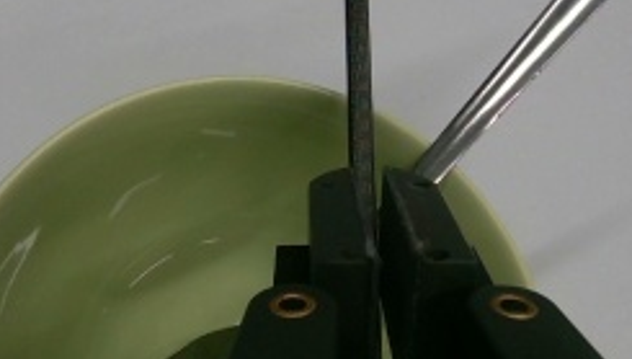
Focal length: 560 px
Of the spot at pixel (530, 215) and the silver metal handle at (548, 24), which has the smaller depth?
the silver metal handle at (548, 24)
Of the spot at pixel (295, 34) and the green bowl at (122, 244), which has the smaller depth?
the green bowl at (122, 244)
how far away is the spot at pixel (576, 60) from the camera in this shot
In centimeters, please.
27.6 centimeters
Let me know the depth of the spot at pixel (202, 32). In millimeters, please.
226 millimeters
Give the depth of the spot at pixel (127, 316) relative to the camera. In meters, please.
0.155 meters
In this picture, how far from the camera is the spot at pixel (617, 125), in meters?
0.263 meters
